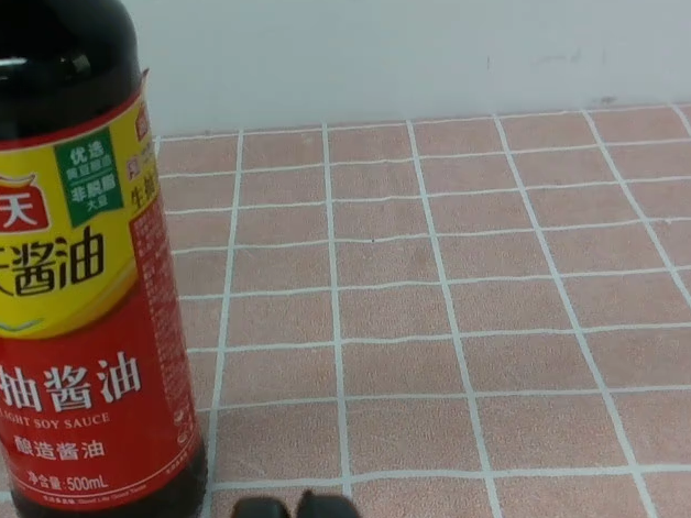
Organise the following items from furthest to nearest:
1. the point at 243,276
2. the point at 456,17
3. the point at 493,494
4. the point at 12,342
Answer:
the point at 456,17 → the point at 243,276 → the point at 493,494 → the point at 12,342

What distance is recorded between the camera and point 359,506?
0.334 meters

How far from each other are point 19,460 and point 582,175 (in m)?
0.348

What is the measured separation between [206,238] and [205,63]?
0.457 feet

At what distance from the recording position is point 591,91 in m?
0.608

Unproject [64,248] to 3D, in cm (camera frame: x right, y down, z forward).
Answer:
(-6.8, -0.3, 23.6)

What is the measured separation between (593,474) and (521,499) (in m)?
0.028

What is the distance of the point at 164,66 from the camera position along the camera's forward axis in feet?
1.930

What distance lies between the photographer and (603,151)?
1.833 feet

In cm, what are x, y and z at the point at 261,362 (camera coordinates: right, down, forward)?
(-3.4, 4.2, 40.7)

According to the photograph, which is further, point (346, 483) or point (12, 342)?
point (346, 483)

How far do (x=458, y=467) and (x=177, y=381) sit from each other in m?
0.112

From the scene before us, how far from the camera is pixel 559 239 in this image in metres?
0.481

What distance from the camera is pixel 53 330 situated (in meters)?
0.248

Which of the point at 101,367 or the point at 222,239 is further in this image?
the point at 222,239

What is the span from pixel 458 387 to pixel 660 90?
299 millimetres

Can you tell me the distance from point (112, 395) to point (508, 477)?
0.146m

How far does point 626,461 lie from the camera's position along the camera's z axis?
13.79 inches

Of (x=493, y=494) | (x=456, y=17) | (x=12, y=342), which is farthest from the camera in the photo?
(x=456, y=17)

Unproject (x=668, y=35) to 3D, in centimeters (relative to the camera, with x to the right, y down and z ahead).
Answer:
(18.0, -12.5, 58.9)

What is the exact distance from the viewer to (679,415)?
0.370 meters

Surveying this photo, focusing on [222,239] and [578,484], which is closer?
[578,484]

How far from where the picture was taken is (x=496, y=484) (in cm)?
34.2
